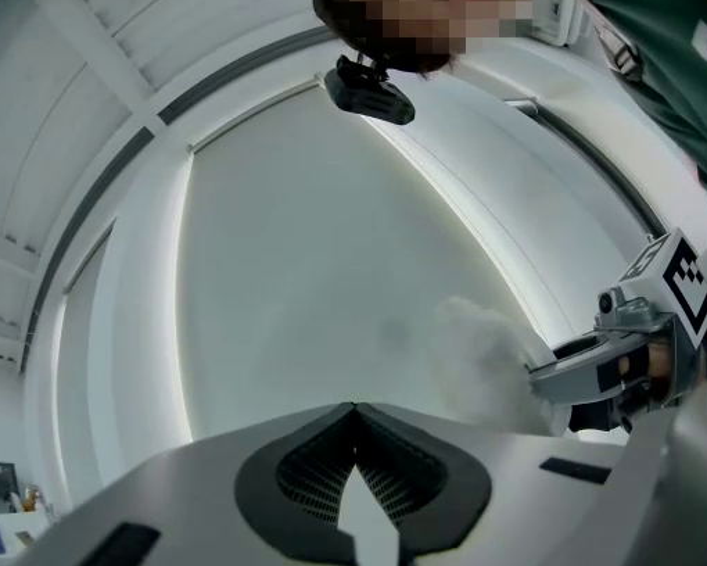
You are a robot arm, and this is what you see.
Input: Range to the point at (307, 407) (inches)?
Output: 12.4 inches
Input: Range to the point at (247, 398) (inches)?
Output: 13.4 inches
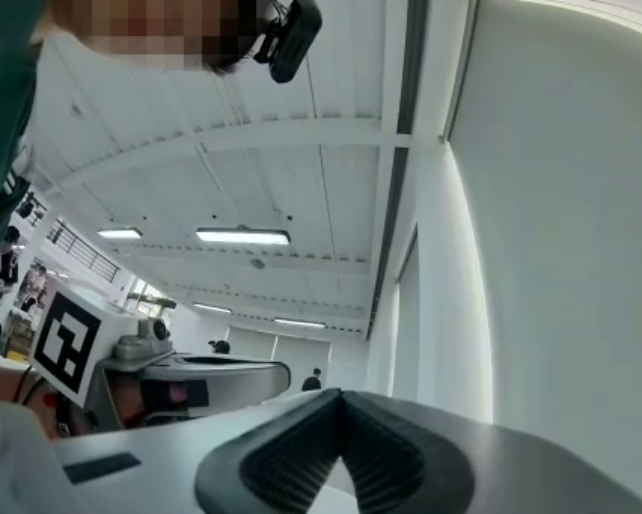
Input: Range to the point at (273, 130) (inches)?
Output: 62.6 inches
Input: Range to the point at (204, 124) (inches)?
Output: 67.5 inches
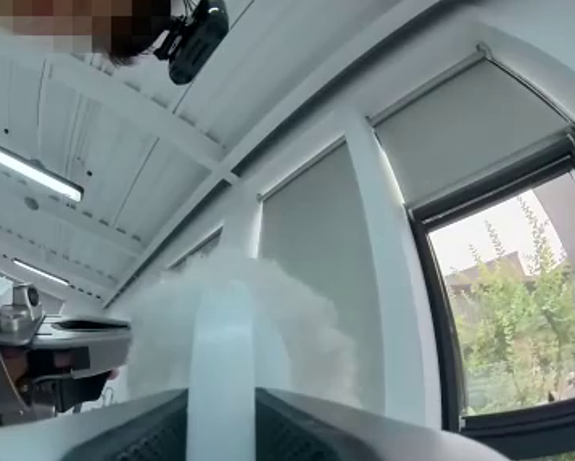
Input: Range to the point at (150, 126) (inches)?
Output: 57.7 inches
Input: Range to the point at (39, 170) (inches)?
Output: 56.6 inches
